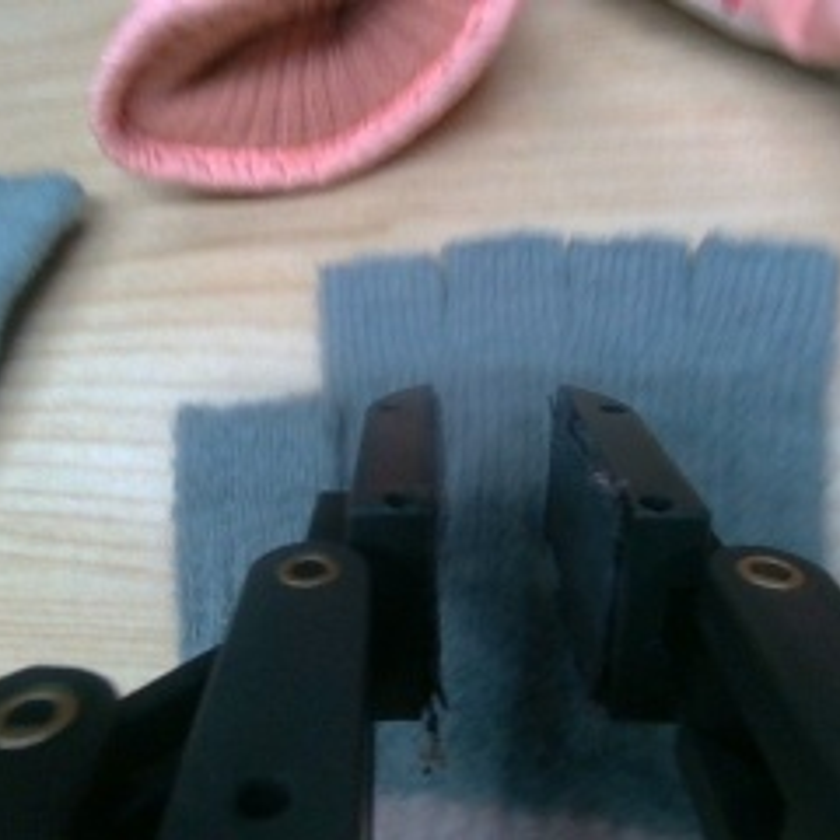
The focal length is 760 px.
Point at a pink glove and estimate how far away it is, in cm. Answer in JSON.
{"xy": [264, 96], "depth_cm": 16.7}
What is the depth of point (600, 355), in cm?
11.3
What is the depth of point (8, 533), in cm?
15.0
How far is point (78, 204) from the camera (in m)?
0.183
